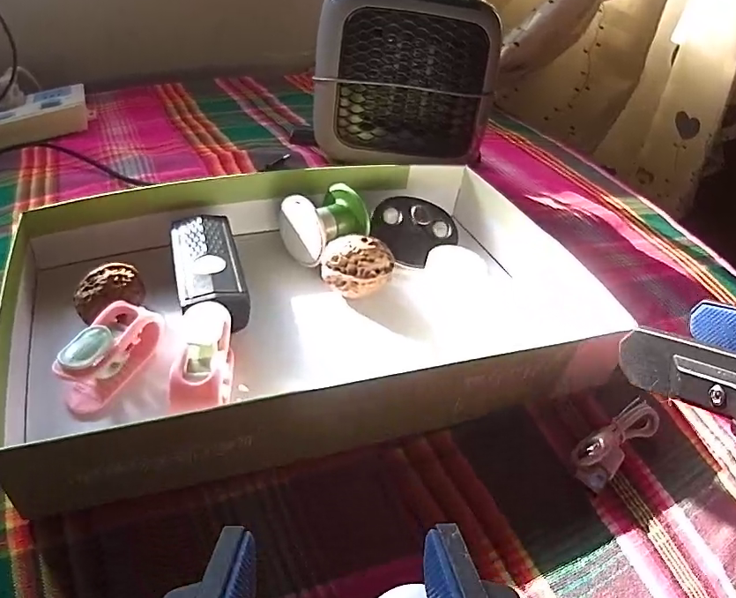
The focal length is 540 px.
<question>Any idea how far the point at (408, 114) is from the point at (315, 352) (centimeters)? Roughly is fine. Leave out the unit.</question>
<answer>20</answer>
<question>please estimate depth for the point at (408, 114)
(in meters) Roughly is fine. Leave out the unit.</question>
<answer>0.34</answer>
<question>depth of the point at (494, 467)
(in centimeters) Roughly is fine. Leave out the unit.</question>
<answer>18</answer>
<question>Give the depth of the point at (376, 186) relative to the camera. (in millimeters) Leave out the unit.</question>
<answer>290</answer>
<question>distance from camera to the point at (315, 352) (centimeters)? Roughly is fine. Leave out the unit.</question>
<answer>21</answer>
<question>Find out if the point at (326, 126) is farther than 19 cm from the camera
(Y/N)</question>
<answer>Y</answer>
